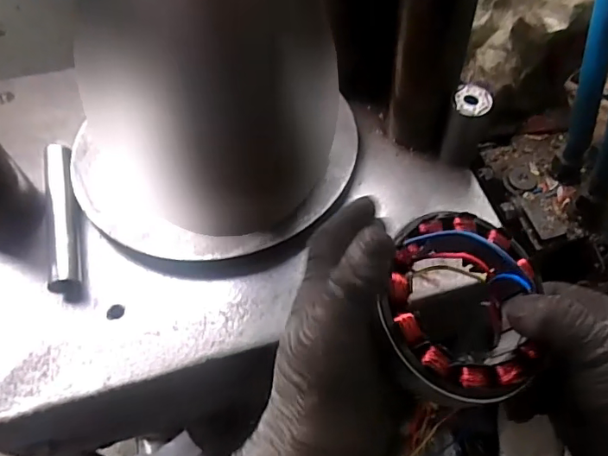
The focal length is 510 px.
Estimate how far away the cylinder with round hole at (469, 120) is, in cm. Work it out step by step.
Endpoints: (478, 84), (457, 167)
Actual size ~ 8.3 cm
Size in pixels = sqrt((478 - 457)**2 + (167 - 84)**2) = 86 px
Distance = focal length * actual size / size in pixels = 510 * 8.3 / 86 = 49.2 cm
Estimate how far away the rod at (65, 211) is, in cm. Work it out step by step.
Endpoints: (61, 144), (65, 297)
Actual size ~ 13.6 cm
Size in pixels = sqrt((65 - 61)**2 + (297 - 144)**2) = 153 px
Distance = focal length * actual size / size in pixels = 510 * 13.6 / 153 = 45.3 cm
